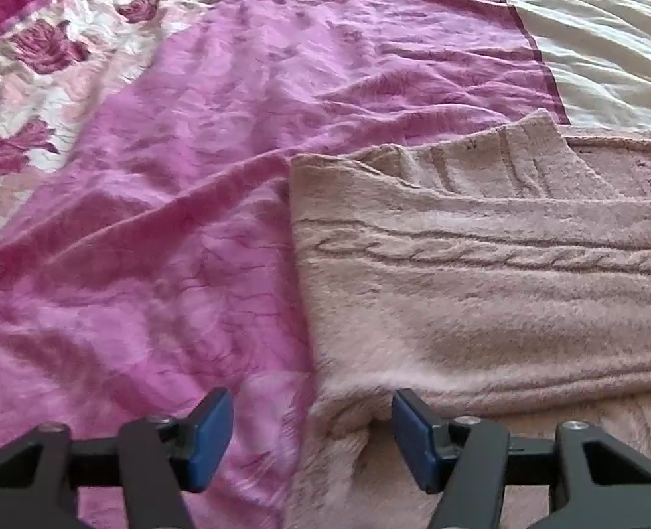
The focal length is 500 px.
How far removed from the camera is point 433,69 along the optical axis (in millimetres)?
400

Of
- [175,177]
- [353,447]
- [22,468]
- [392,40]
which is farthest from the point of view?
[392,40]

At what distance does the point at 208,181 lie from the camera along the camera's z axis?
285 millimetres

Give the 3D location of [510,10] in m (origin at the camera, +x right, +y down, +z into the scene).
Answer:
(0.213, -0.291, 0.482)

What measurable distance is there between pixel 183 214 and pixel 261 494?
172 millimetres

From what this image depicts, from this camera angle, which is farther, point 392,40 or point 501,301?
point 392,40

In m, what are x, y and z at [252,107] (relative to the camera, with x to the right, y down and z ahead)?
(-0.057, -0.126, 0.376)

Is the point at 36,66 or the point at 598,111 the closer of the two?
the point at 598,111

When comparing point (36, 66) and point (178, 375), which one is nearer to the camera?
point (178, 375)

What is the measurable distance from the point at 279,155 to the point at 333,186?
0.170ft

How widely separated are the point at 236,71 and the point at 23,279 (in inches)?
10.59

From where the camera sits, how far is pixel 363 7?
538mm

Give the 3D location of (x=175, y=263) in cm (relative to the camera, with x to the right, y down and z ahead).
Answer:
(-8.2, -0.1, 26.0)

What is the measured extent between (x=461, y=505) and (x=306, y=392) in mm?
128

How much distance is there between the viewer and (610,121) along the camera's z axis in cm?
33.2

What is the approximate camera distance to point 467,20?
1.589ft

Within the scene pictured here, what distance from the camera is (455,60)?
41.1 centimetres

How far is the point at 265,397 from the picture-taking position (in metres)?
0.19

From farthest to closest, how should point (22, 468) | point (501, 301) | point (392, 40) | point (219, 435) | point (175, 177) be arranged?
1. point (392, 40)
2. point (175, 177)
3. point (501, 301)
4. point (219, 435)
5. point (22, 468)

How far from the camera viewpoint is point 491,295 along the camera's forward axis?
20.9 centimetres

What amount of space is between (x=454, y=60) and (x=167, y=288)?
32.4 cm

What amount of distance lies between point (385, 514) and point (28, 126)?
435 millimetres

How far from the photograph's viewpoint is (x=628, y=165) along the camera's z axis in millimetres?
283
